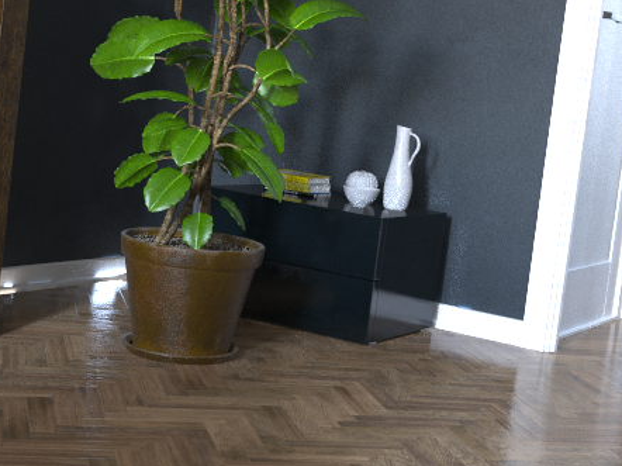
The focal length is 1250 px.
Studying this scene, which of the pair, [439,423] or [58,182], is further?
[58,182]

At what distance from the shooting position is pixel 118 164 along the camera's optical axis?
4286mm

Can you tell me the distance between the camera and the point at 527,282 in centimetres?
401

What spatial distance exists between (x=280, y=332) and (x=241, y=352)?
33 centimetres

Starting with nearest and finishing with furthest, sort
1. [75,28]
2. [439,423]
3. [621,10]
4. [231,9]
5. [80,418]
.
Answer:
[80,418], [439,423], [231,9], [75,28], [621,10]

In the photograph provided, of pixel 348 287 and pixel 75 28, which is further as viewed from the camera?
pixel 75 28

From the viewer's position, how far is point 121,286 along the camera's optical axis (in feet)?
13.9

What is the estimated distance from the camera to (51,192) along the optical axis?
4.03 m

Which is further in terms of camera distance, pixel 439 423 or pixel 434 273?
pixel 434 273

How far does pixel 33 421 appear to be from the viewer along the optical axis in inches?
104

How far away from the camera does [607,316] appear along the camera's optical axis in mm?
4673

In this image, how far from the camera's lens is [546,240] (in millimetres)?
3925

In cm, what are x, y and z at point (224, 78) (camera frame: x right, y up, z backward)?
(-23, 41, -331)

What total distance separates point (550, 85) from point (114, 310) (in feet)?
5.01

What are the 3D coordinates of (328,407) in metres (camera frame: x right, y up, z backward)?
(0.04, -0.41, -3.00)

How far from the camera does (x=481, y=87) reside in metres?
4.05

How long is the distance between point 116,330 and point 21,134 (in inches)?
28.5

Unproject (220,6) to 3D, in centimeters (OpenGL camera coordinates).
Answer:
(-24, 59, -327)

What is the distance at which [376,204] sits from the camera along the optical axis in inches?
160

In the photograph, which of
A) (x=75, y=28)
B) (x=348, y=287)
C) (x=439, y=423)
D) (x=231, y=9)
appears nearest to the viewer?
(x=439, y=423)

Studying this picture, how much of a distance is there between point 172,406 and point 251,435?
0.25 m

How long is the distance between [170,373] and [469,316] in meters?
1.27

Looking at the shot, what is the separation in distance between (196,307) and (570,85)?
56.1 inches
